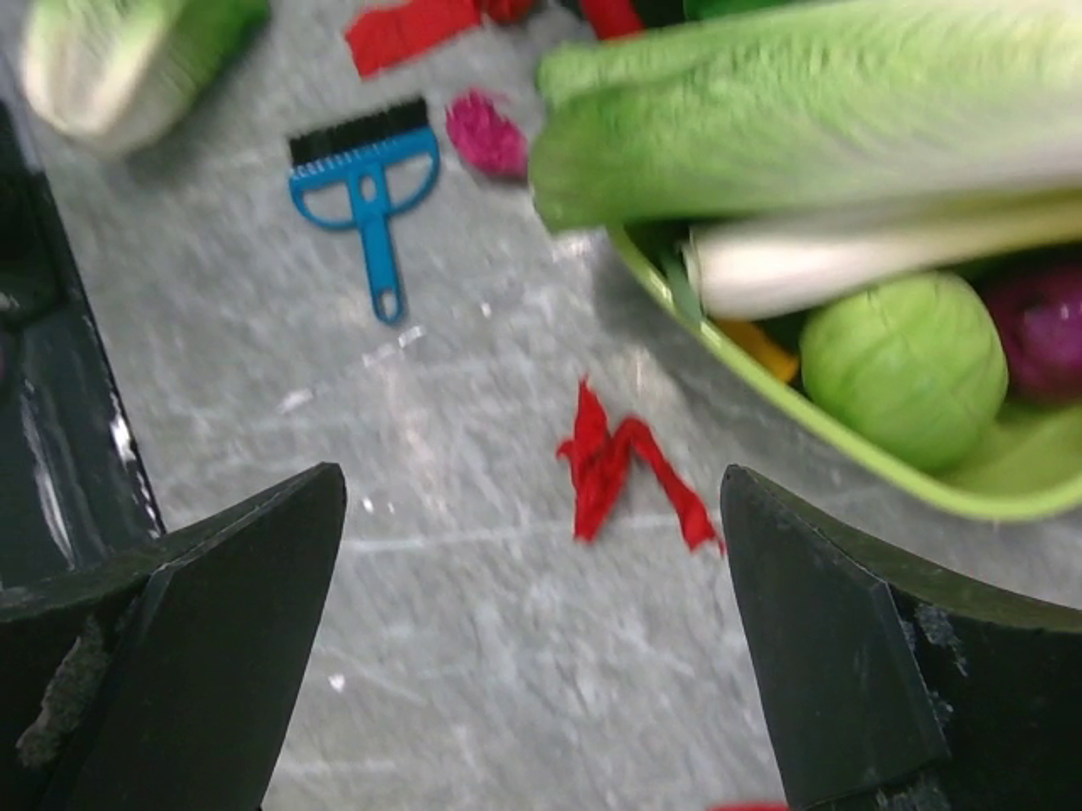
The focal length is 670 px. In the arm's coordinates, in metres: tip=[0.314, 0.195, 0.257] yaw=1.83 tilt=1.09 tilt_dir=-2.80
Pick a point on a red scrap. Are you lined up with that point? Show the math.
Red scrap: pixel (617, 475)
Where the gripper would land if lowered vertically: (616, 521)
Error right in the picture: about 0.003 m
Error up in the picture: about 0.024 m
Picture right, in the arm's axes = (cos(yaw), sin(yaw)) = (cos(1.83), sin(1.83)) = (-0.256, 0.967)
Picture up, in the arm's axes = (-sin(yaw), cos(yaw)) = (-0.967, -0.256)
Move = error right * picture right + error up * picture up = 0.003 * (-0.256, 0.967) + 0.024 * (-0.967, -0.256) = (-0.024, -0.003) m
Goal = tip + move = (0.314, 0.195) + (-0.024, -0.003) = (0.290, 0.192) m
Length of the move = sqrt((-0.024)^2 + (-0.003)^2) = 0.024 m
Lined up (within 0.02 m)? 0.024 >= 0.02, so no
